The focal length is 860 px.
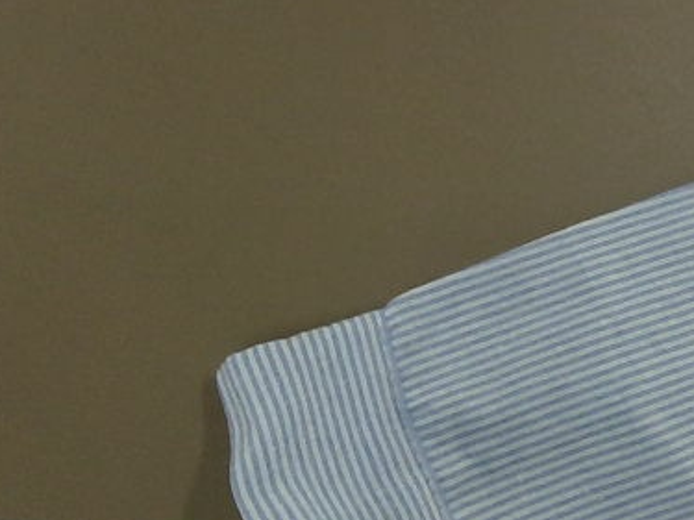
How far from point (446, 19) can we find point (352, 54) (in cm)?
2.6

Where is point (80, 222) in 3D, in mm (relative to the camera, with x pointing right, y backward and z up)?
(-60, -203, 8)

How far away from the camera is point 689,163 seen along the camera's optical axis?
0.727 ft

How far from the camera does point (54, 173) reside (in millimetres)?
204

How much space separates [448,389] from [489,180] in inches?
2.12

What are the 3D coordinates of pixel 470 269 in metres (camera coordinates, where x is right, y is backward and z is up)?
(0.030, -0.209, -0.002)

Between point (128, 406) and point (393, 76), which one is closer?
point (128, 406)

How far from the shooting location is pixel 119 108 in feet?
0.685

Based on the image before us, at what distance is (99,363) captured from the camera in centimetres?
19.7

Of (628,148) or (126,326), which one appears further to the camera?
(628,148)

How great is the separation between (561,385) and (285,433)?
67 mm

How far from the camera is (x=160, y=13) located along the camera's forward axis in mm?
214

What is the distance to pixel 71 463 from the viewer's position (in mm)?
192

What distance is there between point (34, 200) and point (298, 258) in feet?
0.197

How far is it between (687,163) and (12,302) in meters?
0.168

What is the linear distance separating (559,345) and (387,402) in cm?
4.5

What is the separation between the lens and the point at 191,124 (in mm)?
210

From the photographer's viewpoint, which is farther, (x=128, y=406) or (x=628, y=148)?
(x=628, y=148)

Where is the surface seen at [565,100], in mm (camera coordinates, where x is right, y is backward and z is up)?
(56, -221, 41)

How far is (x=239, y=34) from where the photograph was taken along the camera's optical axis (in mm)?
215

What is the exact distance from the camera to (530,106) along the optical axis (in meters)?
0.220
